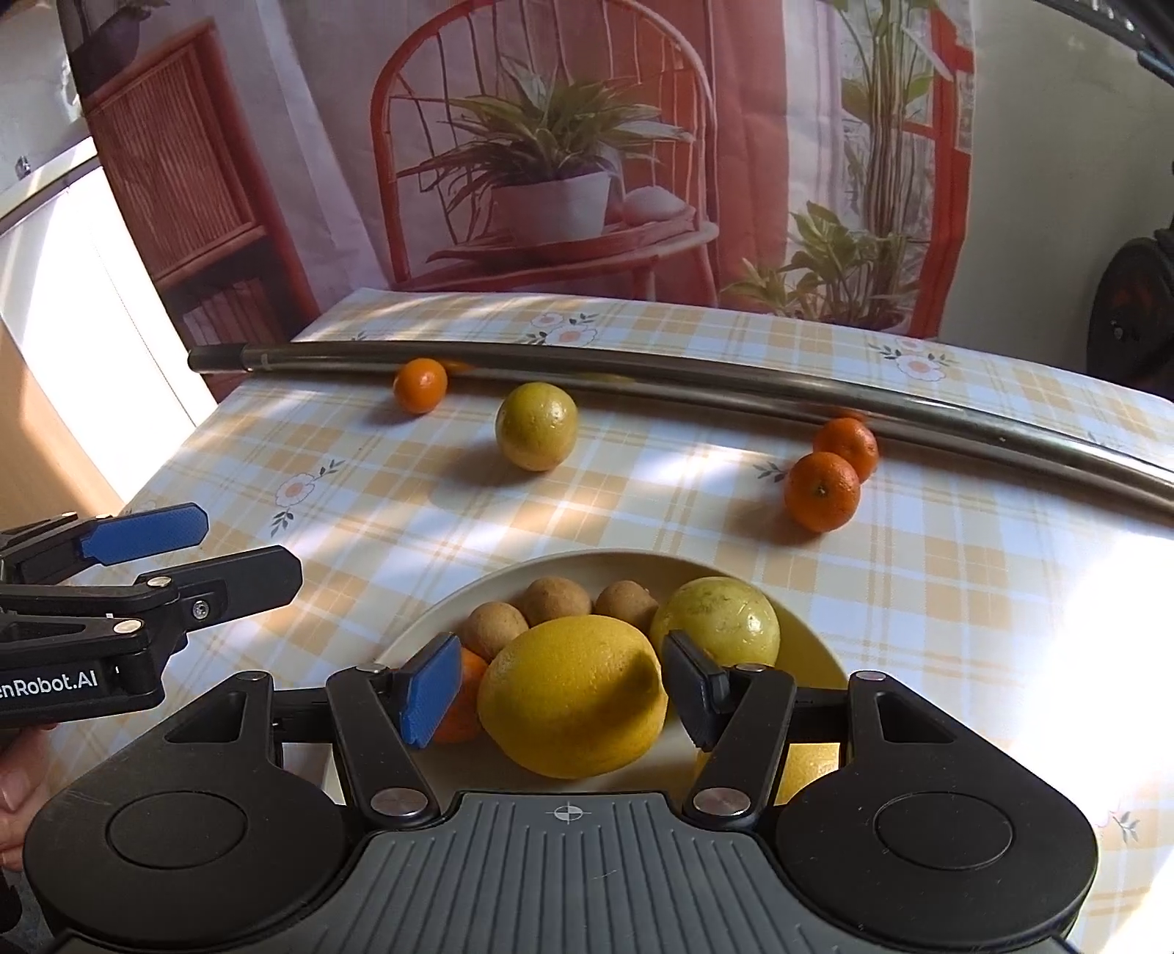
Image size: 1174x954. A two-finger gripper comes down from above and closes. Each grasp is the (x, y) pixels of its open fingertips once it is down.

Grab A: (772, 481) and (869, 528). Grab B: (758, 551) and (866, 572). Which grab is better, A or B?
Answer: A

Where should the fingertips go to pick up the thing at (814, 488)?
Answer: [[768, 497], [867, 515]]

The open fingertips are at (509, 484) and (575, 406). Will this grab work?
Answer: Yes

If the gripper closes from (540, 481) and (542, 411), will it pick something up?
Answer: Yes

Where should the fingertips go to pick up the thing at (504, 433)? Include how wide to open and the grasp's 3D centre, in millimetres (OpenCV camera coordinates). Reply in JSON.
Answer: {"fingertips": [[484, 456], [596, 428]], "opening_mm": 65, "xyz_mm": [-13, -40, 304]}

